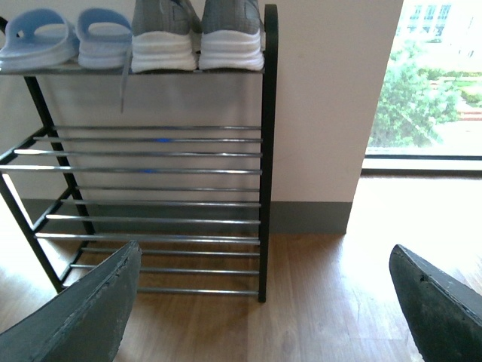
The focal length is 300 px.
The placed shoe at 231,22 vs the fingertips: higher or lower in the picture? higher
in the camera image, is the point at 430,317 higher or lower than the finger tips lower
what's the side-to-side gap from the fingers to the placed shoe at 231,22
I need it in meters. 0.021 m to the left
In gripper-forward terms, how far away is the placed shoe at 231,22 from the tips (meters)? 0.343 m
